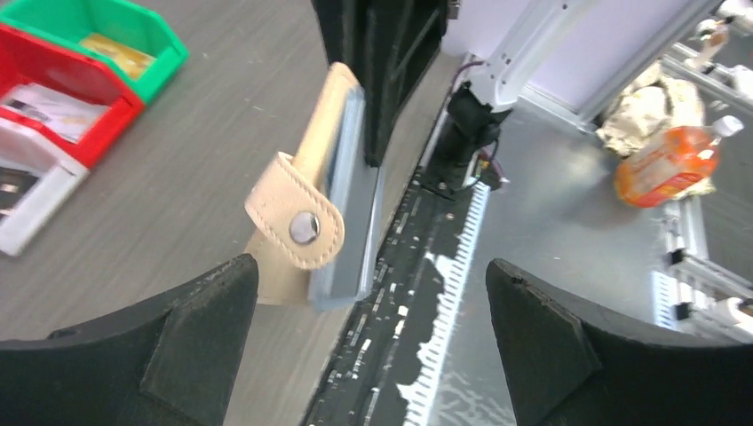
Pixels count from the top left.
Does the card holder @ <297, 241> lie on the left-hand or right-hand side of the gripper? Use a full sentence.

Horizontally, the card holder @ <297, 241> is offset from the gripper to the left.

